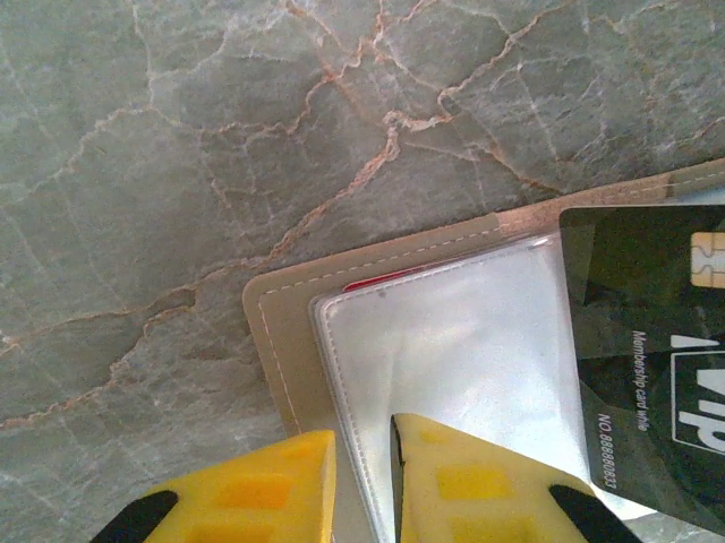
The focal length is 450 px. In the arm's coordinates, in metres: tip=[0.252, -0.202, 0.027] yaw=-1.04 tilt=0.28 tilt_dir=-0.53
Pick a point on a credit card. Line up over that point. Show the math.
Credit card: at (646, 339)
Spot straight below the gripper: (348, 400)
Gap right in the picture ≈ 0.060 m
Gap up in the picture ≈ 0.018 m
Picture right, in the arm's axes = (cos(yaw), sin(yaw)) = (cos(-1.04), sin(-1.04)) = (0.506, -0.862)
Picture up, in the arm's axes = (-sin(yaw), cos(yaw)) = (0.862, 0.506)
Move = gap right × picture right + gap up × picture up = 0.060 × (0.506, -0.862) + 0.018 × (0.862, 0.506) = (0.046, -0.043) m
Goal = tip + move = (0.252, -0.202) + (0.046, -0.043) = (0.298, -0.245) m
Distance to move = √(0.046² + (-0.043)²) = 0.063 m
Lined up before moving (within 0.02 m)? 0.063 ≥ 0.02, so no
